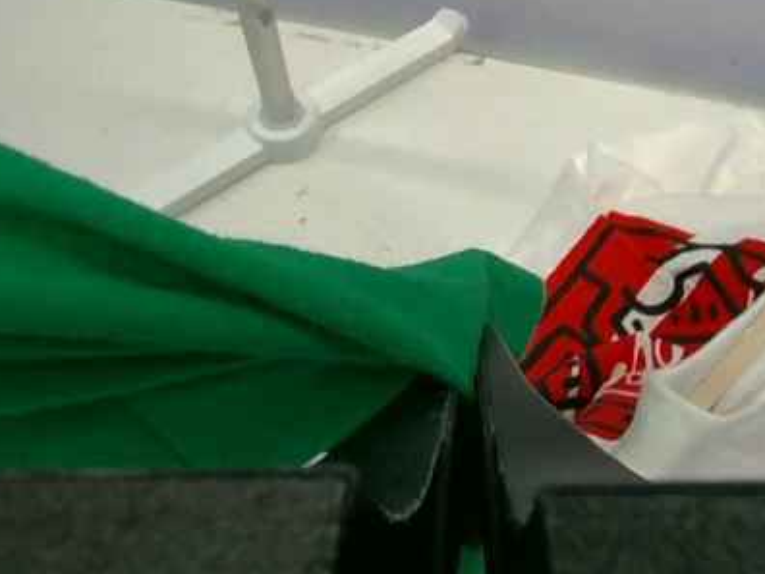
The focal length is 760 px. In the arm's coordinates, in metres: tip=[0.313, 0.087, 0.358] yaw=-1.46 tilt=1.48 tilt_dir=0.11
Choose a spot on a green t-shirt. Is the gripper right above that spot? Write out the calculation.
Green t-shirt: at (138, 315)
Going straight down, the gripper lands at: (471, 323)
Error right in the image: about -0.053 m
Error up in the image: about -0.013 m
Image right, in the arm's axes = (cos(yaw), sin(yaw)) = (cos(-1.46), sin(-1.46)) = (0.111, -0.994)
Image up, in the arm's axes = (-sin(yaw), cos(yaw)) = (0.994, 0.111)
Move = error right * image right + error up * image up = -0.053 * (0.111, -0.994) + (-0.013) * (0.994, 0.111) = (-0.019, 0.051) m
Target = tip + move = (0.313, 0.087) + (-0.019, 0.051) = (0.294, 0.138) m
Length of the move = sqrt((-0.019)^2 + 0.051^2) = 0.054 m
Lined up (within 0.02 m)? 0.054 >= 0.02, so no
